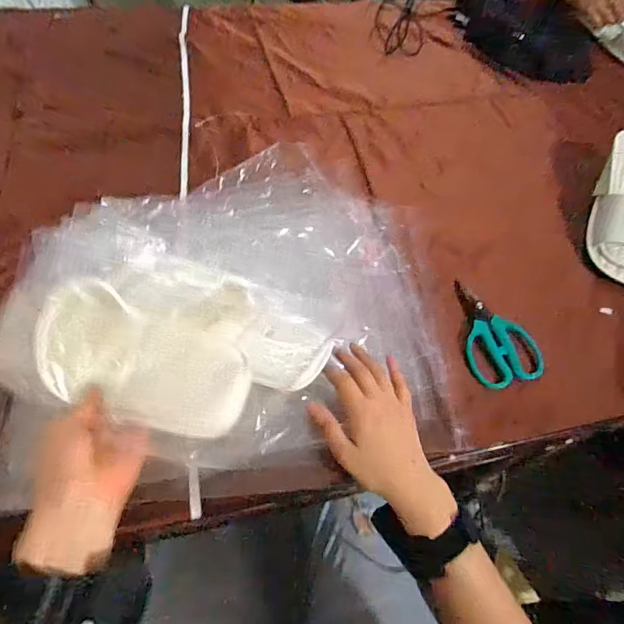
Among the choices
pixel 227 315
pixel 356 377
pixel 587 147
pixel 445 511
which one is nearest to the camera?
pixel 445 511

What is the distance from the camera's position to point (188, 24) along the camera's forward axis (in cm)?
88.7

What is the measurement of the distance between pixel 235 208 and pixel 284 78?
0.35m

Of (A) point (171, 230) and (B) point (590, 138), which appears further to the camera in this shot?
(B) point (590, 138)

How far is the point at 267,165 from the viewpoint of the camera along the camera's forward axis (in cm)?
61.7

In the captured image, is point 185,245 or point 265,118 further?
point 265,118

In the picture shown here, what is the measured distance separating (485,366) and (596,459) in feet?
1.83

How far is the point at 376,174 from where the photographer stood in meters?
0.70

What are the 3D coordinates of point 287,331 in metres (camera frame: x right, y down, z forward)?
(-0.026, 0.021, 0.484)

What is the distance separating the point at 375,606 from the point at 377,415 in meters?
0.31

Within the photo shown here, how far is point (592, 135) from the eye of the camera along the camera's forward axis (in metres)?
0.71

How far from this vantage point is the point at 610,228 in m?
0.59

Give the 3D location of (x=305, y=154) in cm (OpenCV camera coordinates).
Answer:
(-0.8, -22.1, 62.3)

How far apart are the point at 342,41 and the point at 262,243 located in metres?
0.57

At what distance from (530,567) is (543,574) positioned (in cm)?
3.2

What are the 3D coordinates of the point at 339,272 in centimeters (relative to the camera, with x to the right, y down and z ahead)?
(3.5, -4.8, 54.2)

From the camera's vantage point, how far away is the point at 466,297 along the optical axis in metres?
0.55

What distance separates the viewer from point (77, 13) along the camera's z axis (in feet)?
2.94

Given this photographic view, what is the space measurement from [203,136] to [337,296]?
379 millimetres

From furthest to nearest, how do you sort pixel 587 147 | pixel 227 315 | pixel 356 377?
pixel 587 147, pixel 227 315, pixel 356 377

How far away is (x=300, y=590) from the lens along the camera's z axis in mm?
572

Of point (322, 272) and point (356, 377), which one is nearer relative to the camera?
point (356, 377)

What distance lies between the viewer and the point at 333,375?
1.462 feet
